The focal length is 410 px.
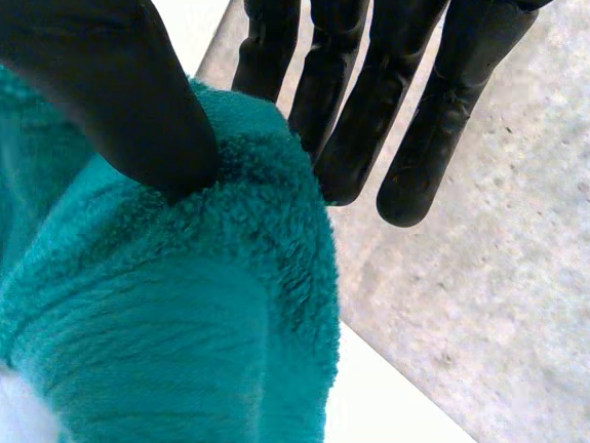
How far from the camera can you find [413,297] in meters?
0.697

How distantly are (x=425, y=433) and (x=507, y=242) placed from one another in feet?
1.004

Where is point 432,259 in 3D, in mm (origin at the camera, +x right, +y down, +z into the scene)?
(228, 64, 681)

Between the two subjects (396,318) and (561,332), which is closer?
(561,332)

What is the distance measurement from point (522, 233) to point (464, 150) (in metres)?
0.154

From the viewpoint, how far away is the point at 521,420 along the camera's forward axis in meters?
0.616

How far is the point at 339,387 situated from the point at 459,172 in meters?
0.381

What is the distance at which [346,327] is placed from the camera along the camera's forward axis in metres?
0.745

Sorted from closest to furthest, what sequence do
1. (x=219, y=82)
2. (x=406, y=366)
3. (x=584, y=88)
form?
(x=584, y=88) < (x=406, y=366) < (x=219, y=82)

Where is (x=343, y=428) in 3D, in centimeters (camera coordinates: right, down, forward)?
(5.9, 25.4, 50.1)

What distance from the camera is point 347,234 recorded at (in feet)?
2.486

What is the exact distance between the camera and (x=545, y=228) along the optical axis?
1.967ft

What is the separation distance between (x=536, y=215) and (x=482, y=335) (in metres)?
0.201

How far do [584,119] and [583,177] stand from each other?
0.268 feet

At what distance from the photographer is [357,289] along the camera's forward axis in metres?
0.749

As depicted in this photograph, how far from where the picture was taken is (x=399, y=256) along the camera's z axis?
2.324 ft

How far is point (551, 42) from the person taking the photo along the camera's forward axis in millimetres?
591

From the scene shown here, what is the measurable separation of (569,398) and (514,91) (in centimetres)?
45.1

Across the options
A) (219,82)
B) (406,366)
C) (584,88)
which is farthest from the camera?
(219,82)

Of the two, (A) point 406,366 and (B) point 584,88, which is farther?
(A) point 406,366

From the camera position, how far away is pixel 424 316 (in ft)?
2.256

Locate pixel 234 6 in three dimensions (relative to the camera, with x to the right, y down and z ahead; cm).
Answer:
(-13.5, -48.1, 88.7)

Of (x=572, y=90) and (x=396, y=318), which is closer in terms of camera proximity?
(x=572, y=90)
